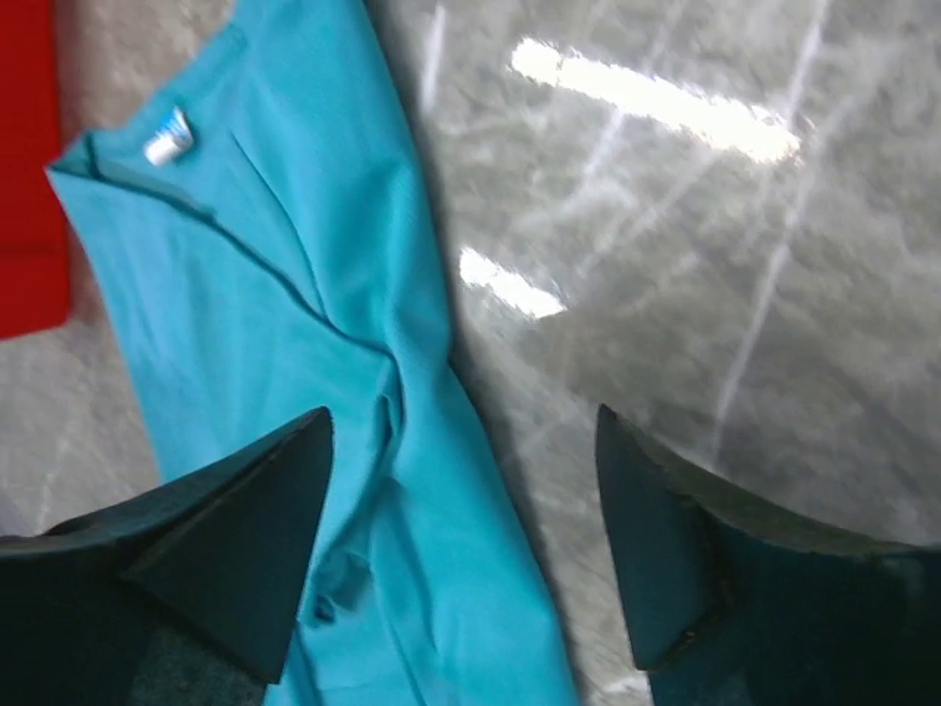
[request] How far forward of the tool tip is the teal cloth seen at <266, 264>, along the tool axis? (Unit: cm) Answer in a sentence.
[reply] The approach depth from the fingertips to the teal cloth seen at <266, 264> is about 8.5 cm.
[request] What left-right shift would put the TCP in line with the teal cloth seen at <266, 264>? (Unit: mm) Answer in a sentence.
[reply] The left-right offset of the teal cloth seen at <266, 264> with respect to the end effector is 78 mm left.
